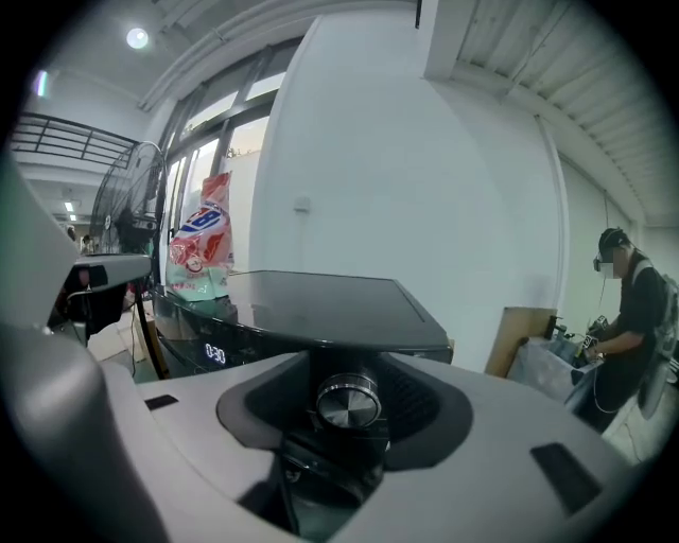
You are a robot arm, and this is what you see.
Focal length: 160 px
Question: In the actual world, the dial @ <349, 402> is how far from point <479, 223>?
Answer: about 44.6 inches

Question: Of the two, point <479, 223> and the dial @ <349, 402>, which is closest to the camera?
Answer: the dial @ <349, 402>

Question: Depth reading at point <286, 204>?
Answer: about 37.6 inches

